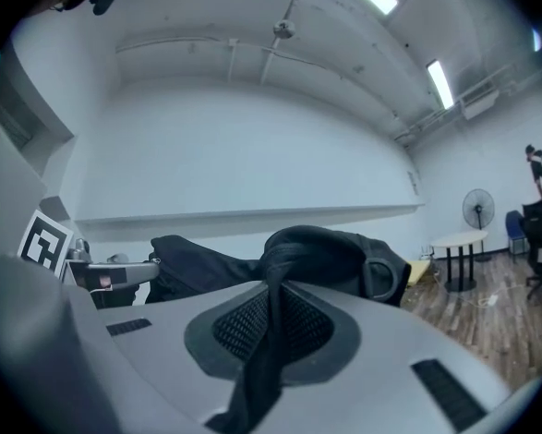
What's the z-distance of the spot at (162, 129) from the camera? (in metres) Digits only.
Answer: 0.837
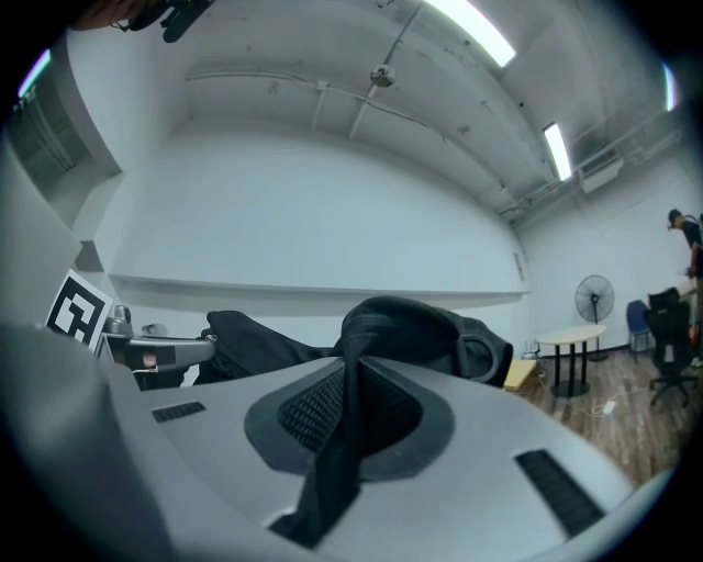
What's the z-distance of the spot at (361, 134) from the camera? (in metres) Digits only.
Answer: 1.394
